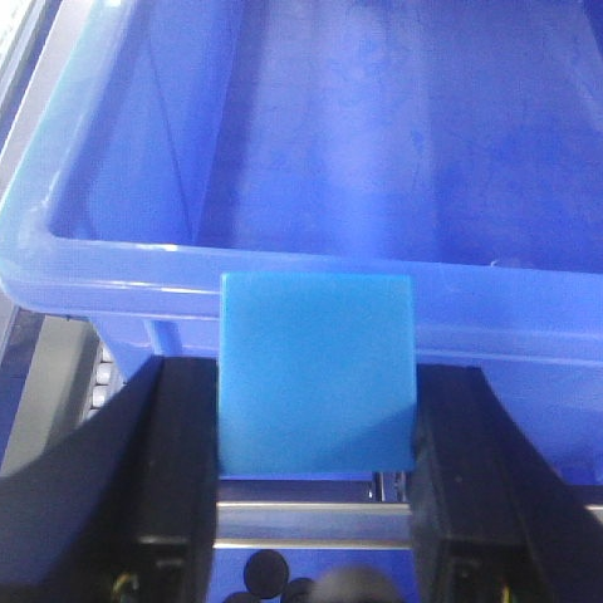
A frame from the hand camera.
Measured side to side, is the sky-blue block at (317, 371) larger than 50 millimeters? No.
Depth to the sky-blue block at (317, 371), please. Along the camera's viewing axis, the sky-blue block at (317, 371) is 10.4 centimeters out.
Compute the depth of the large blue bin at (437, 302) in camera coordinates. The large blue bin at (437, 302) appears at a camera distance of 17.6 centimeters.
